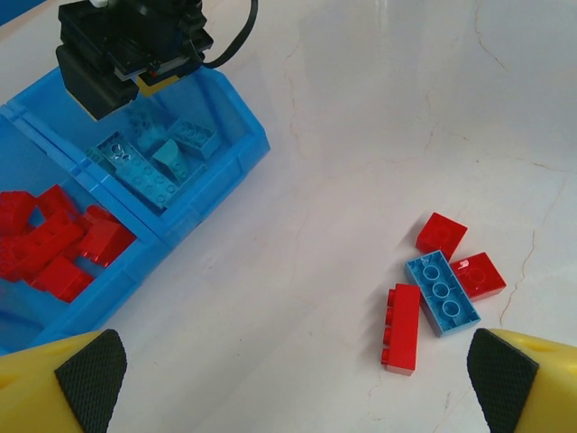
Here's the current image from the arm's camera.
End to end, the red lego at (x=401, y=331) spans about 6 centimetres.
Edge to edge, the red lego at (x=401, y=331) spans 2 centimetres.
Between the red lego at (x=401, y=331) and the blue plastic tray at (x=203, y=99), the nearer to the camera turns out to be the red lego.
